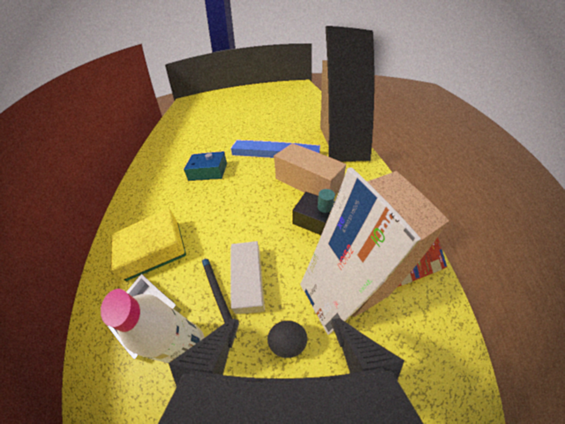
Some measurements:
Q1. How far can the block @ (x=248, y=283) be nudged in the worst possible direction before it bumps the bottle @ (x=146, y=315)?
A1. 5 centimetres

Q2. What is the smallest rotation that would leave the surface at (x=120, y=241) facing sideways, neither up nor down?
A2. 90 degrees

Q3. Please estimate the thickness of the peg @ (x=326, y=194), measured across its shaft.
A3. 2 centimetres

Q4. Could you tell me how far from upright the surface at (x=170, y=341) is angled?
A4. 0 degrees

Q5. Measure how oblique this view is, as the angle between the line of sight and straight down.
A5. 42 degrees

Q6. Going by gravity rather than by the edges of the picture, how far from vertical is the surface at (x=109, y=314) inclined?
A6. 90 degrees

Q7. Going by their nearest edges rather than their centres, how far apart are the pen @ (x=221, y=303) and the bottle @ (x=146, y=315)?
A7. 3 centimetres

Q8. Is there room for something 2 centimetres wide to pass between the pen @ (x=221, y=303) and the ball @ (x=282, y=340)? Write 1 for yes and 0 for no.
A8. 1

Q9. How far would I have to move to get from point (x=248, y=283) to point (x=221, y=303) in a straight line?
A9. 4 centimetres

